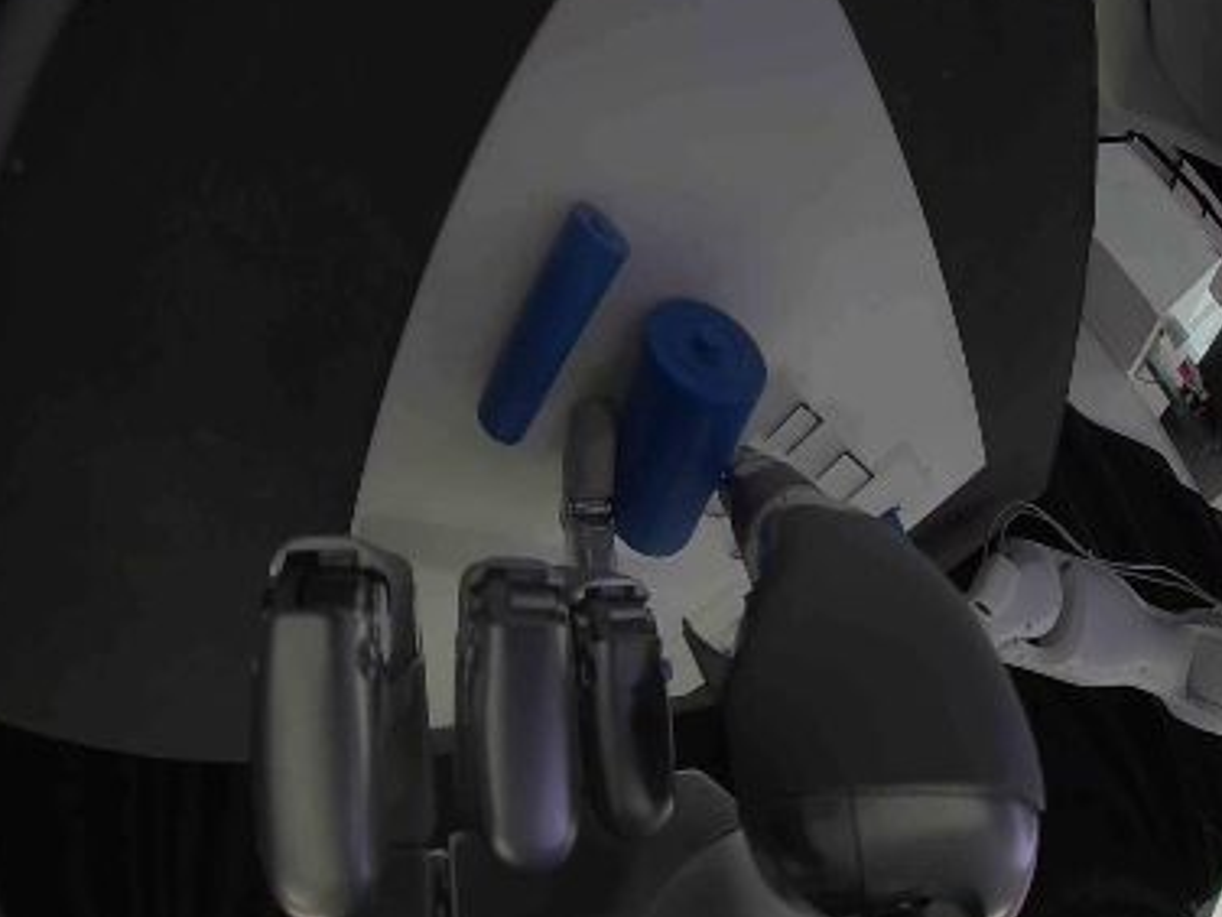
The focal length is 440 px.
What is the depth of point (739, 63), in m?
0.073
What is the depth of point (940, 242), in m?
0.129
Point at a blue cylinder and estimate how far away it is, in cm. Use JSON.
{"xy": [586, 255], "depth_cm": 8.0}
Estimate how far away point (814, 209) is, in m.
0.105
